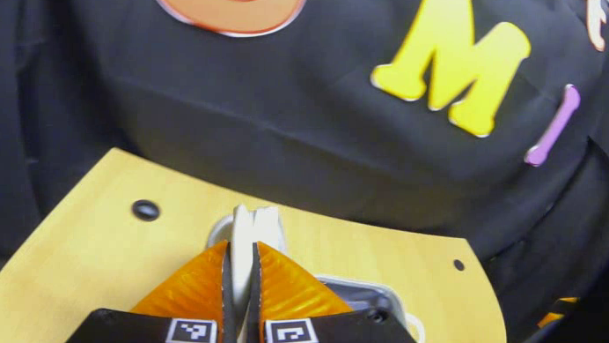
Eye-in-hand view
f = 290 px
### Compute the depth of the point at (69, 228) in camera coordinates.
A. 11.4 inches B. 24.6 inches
A

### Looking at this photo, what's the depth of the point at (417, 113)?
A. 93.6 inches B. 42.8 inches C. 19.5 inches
C

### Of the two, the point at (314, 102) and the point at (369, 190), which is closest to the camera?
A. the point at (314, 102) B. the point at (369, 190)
A

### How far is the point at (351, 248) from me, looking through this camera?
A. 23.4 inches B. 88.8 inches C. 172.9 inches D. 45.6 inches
A

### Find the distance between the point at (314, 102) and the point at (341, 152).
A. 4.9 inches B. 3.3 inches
A

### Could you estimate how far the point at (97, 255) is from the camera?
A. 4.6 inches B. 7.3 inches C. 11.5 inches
C

